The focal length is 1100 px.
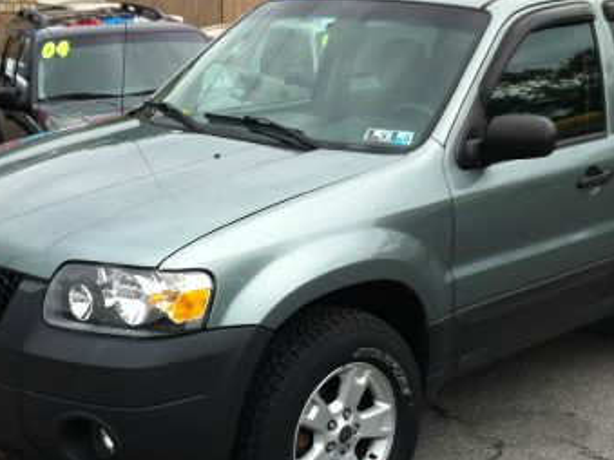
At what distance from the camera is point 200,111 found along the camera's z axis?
4.59 meters

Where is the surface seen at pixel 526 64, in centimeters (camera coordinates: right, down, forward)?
(86, -65, 429)

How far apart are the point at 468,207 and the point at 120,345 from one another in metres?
1.43

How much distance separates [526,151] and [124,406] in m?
1.64

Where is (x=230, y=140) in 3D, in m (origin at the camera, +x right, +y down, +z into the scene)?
(-0.29, -0.34, 4.19)

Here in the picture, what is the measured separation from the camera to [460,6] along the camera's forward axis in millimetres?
4306

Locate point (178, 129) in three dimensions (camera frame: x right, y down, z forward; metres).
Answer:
(-0.52, -0.41, 4.45)

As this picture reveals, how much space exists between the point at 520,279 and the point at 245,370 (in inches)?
55.5

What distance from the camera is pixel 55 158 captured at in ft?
13.6

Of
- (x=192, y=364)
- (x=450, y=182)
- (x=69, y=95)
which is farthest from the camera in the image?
(x=69, y=95)

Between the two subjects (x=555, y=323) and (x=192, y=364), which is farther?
(x=555, y=323)

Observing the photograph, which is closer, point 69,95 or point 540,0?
point 540,0

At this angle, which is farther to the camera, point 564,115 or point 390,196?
point 564,115

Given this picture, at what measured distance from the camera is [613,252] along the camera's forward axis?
4.66m

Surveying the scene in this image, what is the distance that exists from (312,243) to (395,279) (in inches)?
15.3

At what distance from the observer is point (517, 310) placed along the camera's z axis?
4259 millimetres

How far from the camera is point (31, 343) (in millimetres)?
3246

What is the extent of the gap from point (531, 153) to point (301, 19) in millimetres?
1411

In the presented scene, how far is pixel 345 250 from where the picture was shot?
3521 mm

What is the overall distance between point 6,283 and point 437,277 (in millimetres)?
1467

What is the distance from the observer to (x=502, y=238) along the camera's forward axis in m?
4.13

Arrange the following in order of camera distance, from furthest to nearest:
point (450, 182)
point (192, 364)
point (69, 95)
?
point (69, 95) > point (450, 182) > point (192, 364)

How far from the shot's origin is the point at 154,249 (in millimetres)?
3251
